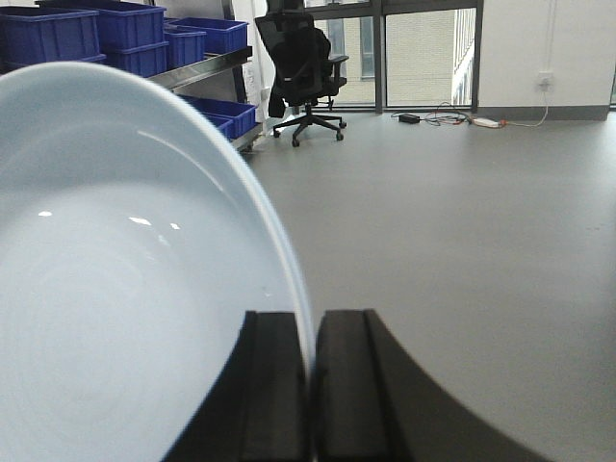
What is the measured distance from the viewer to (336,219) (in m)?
2.422

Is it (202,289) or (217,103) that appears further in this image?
(217,103)

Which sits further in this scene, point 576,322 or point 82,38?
point 82,38

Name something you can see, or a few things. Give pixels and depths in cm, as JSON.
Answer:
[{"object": "pale bluish-white plate", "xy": [124, 278], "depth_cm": 16.6}]

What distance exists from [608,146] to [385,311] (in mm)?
2193

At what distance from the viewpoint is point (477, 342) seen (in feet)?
4.960

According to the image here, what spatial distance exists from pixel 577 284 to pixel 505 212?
63.9 centimetres

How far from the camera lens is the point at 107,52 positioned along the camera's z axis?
82.11 inches

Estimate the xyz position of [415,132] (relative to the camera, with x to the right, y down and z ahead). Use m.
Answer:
(0.835, -0.650, 3.706)

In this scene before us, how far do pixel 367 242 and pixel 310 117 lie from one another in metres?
1.949

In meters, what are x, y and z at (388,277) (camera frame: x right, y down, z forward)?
(0.319, 0.247, 1.888)

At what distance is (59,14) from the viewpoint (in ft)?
5.680

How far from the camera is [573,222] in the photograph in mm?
2154

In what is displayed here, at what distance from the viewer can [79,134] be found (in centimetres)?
17.9

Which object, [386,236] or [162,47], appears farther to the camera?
[162,47]

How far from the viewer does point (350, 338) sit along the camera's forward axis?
0.099 meters

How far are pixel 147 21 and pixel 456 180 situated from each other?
181.7 cm

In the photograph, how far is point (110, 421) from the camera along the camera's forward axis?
15.9 centimetres
